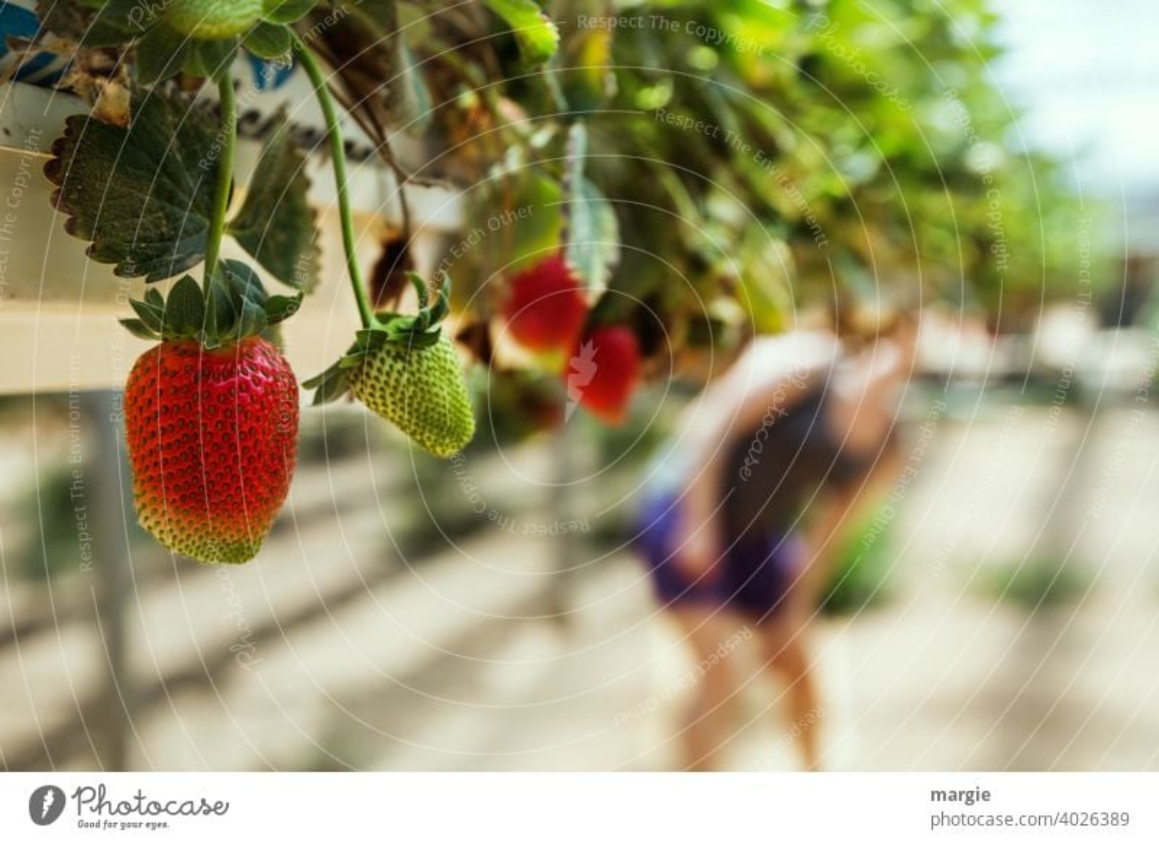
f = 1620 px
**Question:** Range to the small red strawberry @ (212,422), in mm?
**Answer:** 306 mm

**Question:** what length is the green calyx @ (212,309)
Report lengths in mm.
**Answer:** 33 mm

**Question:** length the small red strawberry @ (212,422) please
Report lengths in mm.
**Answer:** 56 mm

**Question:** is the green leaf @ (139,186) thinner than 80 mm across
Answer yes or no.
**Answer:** yes

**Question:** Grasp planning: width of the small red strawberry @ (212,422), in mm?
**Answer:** 32 mm

